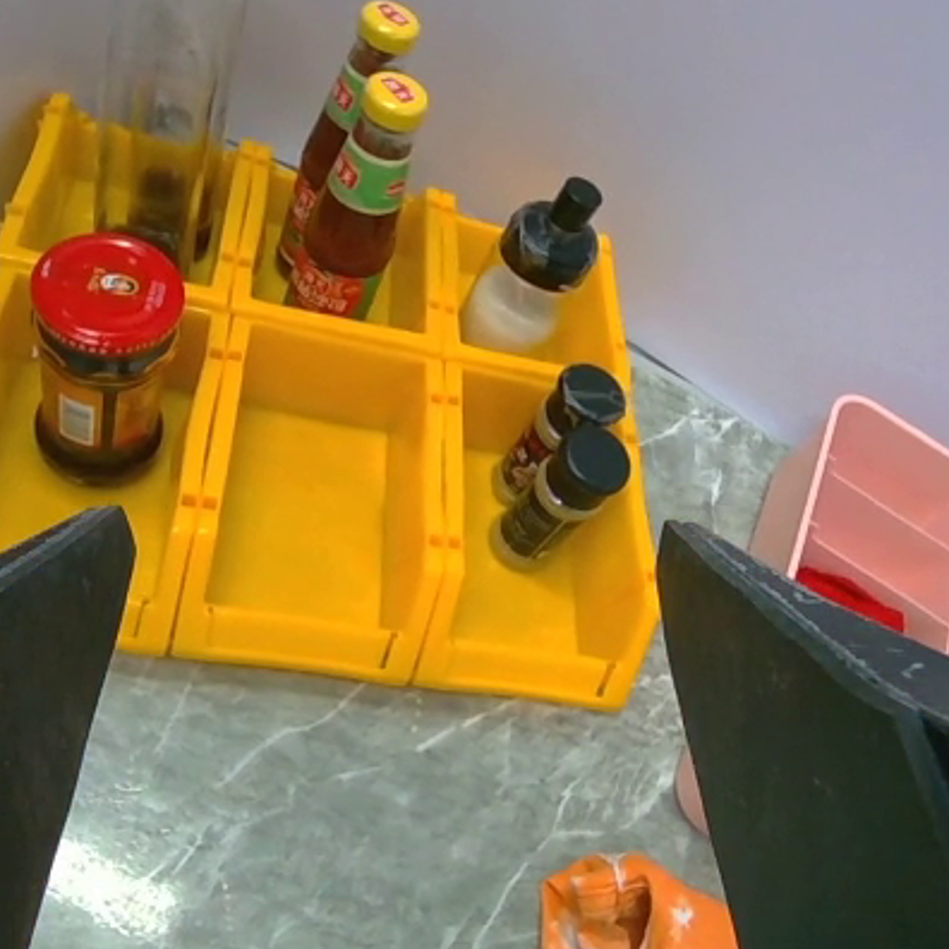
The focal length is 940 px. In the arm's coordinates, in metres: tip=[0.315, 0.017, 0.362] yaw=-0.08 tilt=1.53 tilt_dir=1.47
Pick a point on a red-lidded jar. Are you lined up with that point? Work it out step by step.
Red-lidded jar: pixel (106, 353)
Going straight down, the gripper lands at: (147, 905)
Offset right in the picture ≈ -0.068 m
Offset up in the picture ≈ 0.192 m
Picture right, in the arm's axes = (cos(yaw), sin(yaw)) = (cos(-0.08), sin(-0.08)) = (0.997, -0.080)
Picture up, in the arm's axes = (-sin(yaw), cos(yaw)) = (0.080, 0.997)
Move = offset right × picture right + offset up × picture up = -0.068 × (0.997, -0.080) + 0.192 × (0.080, 0.997) = (-0.052, 0.197) m
New position = tip + move = (0.315, 0.017) + (-0.052, 0.197) = (0.263, 0.214) m
Distance to move = √((-0.052)² + 0.197²) = 0.204 m
Lined up (within 0.02 m)? 0.204 ≥ 0.02, so no
